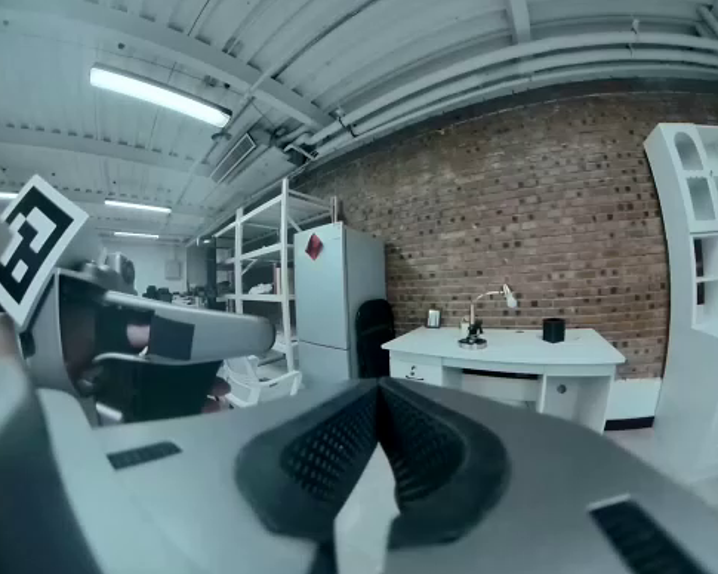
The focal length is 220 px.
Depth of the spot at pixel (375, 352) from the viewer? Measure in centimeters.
157.7 cm
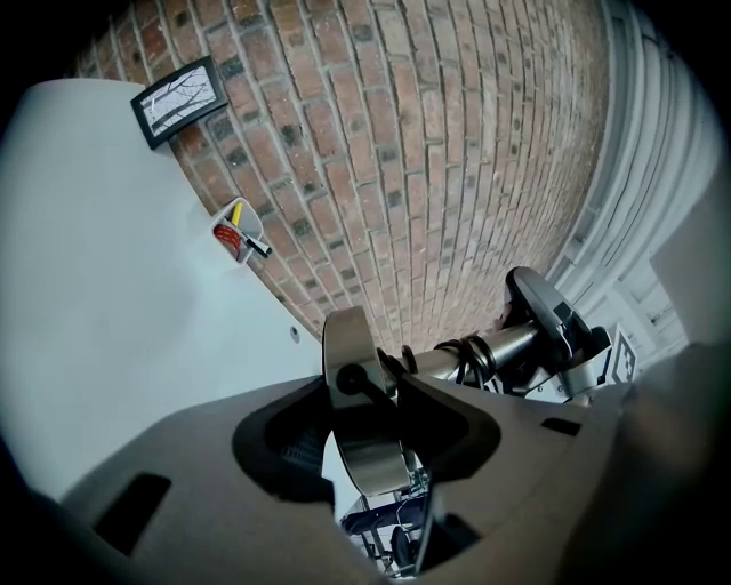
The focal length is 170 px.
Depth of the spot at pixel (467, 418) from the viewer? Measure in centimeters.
5.3 cm
